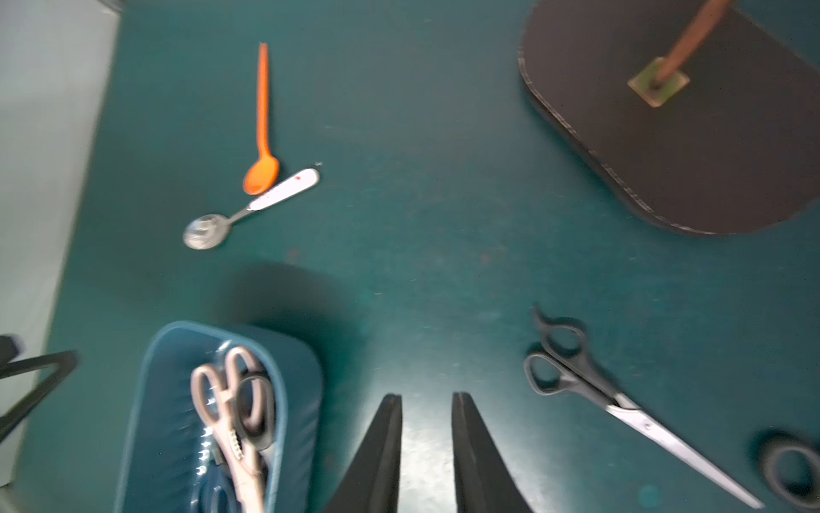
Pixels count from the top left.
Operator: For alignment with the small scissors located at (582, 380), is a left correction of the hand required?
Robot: nope
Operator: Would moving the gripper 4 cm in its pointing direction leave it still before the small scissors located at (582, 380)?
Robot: yep
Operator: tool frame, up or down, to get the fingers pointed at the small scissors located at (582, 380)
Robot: down
